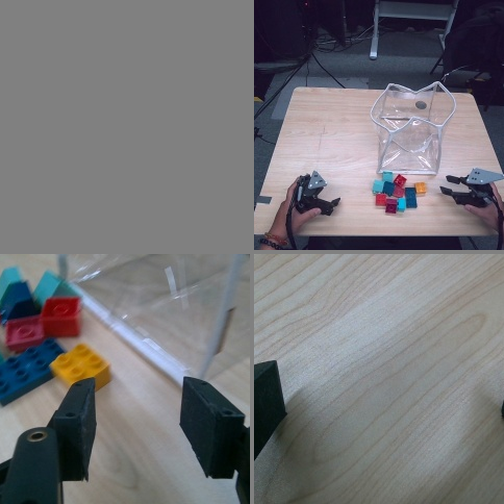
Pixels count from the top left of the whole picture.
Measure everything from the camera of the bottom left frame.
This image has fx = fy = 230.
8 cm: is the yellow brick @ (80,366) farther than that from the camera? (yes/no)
Yes
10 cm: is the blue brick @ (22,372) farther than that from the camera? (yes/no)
Yes
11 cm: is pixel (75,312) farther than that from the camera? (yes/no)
Yes
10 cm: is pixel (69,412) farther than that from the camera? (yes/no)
No
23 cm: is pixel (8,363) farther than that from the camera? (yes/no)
No
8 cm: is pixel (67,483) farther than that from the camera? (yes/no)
Yes
